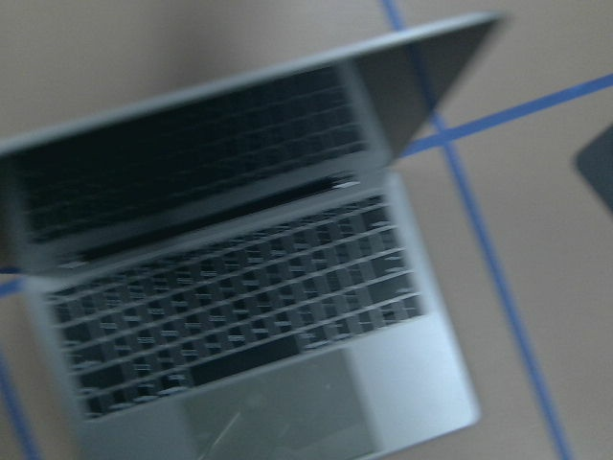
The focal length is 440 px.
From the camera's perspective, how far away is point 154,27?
14.21 inches

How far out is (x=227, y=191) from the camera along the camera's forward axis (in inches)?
11.30

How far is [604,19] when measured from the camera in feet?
1.235

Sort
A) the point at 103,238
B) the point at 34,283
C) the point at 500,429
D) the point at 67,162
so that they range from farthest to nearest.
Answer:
the point at 500,429 → the point at 34,283 → the point at 103,238 → the point at 67,162

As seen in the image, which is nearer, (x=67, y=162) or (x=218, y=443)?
(x=67, y=162)

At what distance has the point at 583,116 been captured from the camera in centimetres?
37.4

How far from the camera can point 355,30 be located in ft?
1.206

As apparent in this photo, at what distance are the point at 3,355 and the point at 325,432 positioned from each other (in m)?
0.262

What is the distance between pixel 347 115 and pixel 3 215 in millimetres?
177

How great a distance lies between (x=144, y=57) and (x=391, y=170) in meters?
0.221

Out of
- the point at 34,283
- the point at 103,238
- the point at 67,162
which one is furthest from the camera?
the point at 34,283

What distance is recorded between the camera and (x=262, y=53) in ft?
1.195

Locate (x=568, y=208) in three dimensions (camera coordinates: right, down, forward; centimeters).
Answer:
(22.0, -2.0, 37.2)

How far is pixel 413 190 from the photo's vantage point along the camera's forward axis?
36.7 centimetres

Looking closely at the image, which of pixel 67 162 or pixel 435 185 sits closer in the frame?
pixel 67 162

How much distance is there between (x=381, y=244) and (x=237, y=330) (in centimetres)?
13.2

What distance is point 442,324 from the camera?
1.181ft

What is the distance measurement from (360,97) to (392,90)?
1.5cm

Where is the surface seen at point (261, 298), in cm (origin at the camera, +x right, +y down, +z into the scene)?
(-3.5, 5.2, 34.6)

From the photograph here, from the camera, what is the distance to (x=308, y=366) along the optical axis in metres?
0.348

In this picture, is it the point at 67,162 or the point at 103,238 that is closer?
the point at 67,162

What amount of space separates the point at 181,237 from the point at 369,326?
163 mm

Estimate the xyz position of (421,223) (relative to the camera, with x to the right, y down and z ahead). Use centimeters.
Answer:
(9.5, -0.7, 36.6)
